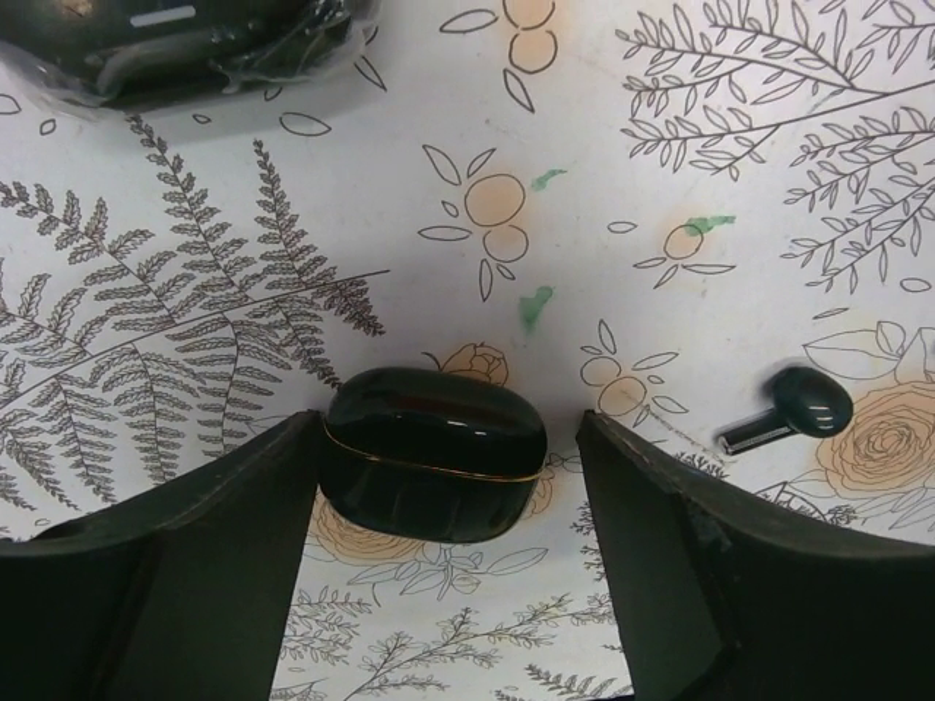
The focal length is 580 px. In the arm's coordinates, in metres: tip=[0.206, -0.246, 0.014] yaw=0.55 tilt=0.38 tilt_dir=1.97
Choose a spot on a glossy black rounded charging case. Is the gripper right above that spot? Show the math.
Glossy black rounded charging case: at (433, 456)
Going straight down, the gripper lands at: (450, 424)
Offset right in the picture: about -0.005 m
Offset up in the picture: about 0.003 m
Picture right, in the arm's axes = (cos(yaw), sin(yaw)) = (cos(0.55), sin(0.55)) = (0.853, 0.523)
Picture up, in the arm's axes = (-sin(yaw), cos(yaw)) = (-0.523, 0.853)
Move = offset right * picture right + offset up * picture up = -0.005 * (0.853, 0.523) + 0.003 * (-0.523, 0.853) = (-0.006, 0.000) m
Target = tip + move = (0.206, -0.246) + (-0.006, 0.000) = (0.200, -0.246) m
Distance to move = sqrt((-0.006)^2 + 0.000^2) = 0.006 m
Lined up (within 0.02 m)? 0.006 < 0.02, so yes
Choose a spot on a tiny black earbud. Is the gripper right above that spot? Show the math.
Tiny black earbud: at (813, 405)
Going straight down, the gripper lands at: (450, 424)
Offset right in the picture: about 0.086 m
Offset up in the picture: about 0.013 m
Picture right, in the arm's axes = (cos(yaw), sin(yaw)) = (cos(0.55), sin(0.55)) = (0.853, 0.523)
Picture up, in the arm's axes = (-sin(yaw), cos(yaw)) = (-0.523, 0.853)
Move = offset right * picture right + offset up * picture up = 0.086 * (0.853, 0.523) + 0.013 * (-0.523, 0.853) = (0.067, 0.056) m
Target = tip + move = (0.206, -0.246) + (0.067, 0.056) = (0.273, -0.190) m
Distance to move = sqrt(0.067^2 + 0.056^2) = 0.087 m
Lined up (within 0.02 m)? 0.087 >= 0.02, so no
